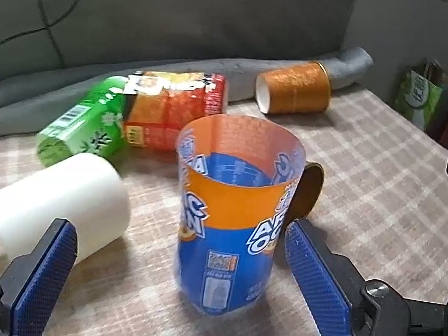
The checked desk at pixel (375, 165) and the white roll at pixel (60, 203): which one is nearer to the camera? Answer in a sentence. Looking at the checked desk at pixel (375, 165) and the white roll at pixel (60, 203), the camera sits closer to the white roll.
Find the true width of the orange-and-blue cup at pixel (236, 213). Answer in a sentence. Measured across, the orange-and-blue cup at pixel (236, 213) comes to 5.2 cm.
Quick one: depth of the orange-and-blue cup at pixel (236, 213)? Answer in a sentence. From the lens, the orange-and-blue cup at pixel (236, 213) is about 14.3 cm away.
